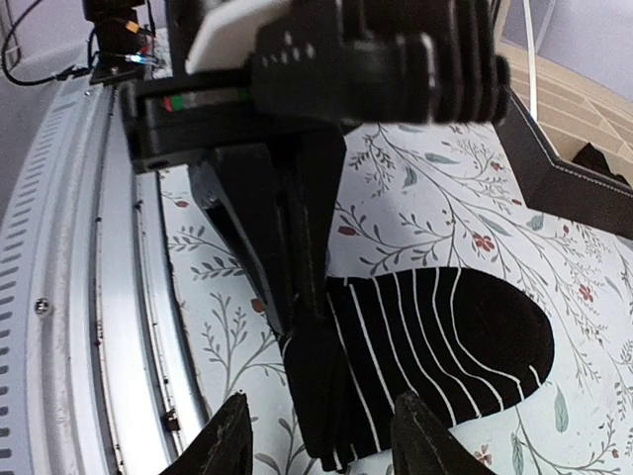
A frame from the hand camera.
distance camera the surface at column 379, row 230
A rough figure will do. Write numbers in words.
eight inches

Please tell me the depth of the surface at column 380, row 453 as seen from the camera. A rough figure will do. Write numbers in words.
five inches

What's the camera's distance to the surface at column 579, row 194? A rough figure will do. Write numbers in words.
eight inches

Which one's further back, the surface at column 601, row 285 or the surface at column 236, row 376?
the surface at column 601, row 285

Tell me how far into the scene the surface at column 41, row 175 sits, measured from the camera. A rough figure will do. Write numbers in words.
eight inches

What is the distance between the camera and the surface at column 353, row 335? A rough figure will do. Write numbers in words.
six inches

